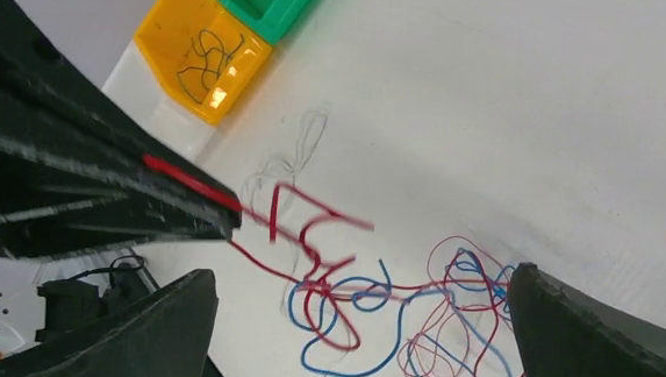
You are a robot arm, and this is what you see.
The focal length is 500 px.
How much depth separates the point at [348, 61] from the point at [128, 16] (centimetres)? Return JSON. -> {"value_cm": 24.3}
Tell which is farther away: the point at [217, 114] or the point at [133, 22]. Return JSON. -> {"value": "point at [133, 22]"}
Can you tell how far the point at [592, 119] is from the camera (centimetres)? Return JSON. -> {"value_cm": 37.4}
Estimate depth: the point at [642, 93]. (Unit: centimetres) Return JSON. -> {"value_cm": 35.6}
